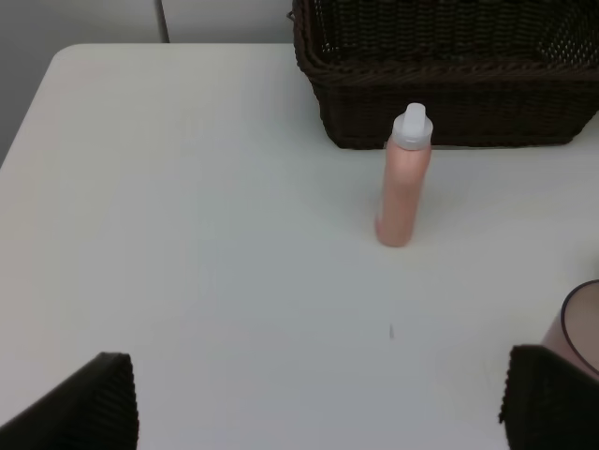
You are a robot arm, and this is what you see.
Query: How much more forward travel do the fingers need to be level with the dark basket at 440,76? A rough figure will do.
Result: Something like 37 centimeters.
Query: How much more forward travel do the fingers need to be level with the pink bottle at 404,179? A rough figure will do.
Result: Something like 29 centimeters.
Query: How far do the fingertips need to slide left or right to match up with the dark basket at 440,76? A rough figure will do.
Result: Roughly 11 centimeters right.
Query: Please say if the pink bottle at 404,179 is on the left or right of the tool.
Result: Right, no doubt.
